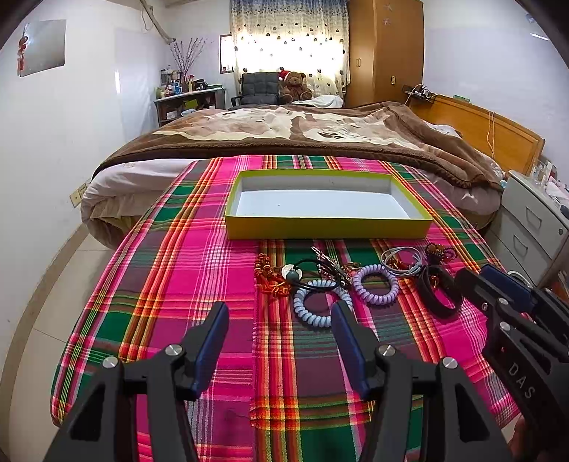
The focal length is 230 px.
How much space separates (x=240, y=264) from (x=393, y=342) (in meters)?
0.17

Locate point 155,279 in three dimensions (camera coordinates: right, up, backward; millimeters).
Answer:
(-143, -52, -219)

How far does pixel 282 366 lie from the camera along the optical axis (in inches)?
6.03

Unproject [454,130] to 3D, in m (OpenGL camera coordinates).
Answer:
(1.216, 0.744, -1.172)

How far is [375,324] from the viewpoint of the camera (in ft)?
0.61

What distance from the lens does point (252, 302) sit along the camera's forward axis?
0.670 ft

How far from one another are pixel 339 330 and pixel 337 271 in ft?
0.42

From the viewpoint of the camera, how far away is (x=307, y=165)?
1.591 ft

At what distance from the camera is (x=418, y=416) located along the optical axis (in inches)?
4.23

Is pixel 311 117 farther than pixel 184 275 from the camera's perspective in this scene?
Yes

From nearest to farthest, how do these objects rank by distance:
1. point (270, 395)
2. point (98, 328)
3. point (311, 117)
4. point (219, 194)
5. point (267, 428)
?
1. point (267, 428)
2. point (270, 395)
3. point (98, 328)
4. point (219, 194)
5. point (311, 117)

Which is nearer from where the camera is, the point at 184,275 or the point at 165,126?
the point at 184,275

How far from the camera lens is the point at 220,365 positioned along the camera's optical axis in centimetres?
15.2

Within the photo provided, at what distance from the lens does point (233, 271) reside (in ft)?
0.77

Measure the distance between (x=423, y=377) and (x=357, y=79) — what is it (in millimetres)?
2684

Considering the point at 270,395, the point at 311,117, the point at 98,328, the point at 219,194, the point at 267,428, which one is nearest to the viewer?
the point at 267,428

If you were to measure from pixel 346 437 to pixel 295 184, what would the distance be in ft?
1.19

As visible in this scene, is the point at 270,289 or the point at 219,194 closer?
the point at 270,289

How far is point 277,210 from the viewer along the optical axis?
1.076 ft

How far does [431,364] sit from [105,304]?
283mm

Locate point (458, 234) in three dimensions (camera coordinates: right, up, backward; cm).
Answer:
(29.3, 0.1, -30.0)

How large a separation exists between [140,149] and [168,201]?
480 mm

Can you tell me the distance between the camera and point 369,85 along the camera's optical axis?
1.75 metres
